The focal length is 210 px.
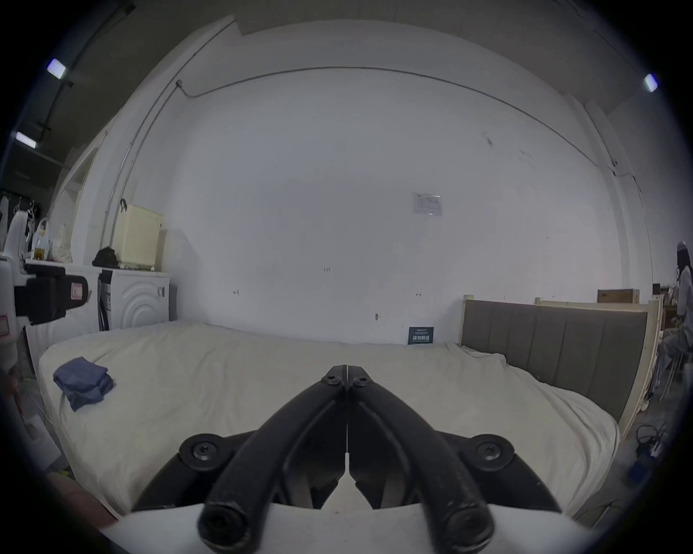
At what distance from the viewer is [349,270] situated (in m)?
1.310

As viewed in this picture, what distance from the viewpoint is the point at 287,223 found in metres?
1.333

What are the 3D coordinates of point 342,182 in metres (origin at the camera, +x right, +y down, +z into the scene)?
(-0.026, -0.669, 1.346)

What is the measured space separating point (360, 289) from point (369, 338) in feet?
1.067

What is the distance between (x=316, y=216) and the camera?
1.333 metres

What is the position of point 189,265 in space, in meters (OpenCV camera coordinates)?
(-1.259, -0.094, 1.337)

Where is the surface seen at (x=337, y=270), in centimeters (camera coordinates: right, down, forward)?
(-5.8, -4.5, 131.1)

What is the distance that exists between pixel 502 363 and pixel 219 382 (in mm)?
1074

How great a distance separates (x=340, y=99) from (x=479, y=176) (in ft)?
4.572

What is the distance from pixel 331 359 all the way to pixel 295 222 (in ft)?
2.985

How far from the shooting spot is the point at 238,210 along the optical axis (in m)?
1.343

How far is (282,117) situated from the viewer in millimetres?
1381

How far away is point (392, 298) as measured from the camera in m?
1.295

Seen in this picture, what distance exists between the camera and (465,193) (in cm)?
133.5

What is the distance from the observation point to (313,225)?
1.330m

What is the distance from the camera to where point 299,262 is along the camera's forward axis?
4.320ft

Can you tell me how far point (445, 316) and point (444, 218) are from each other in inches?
27.11

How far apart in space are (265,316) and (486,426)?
1.312 m
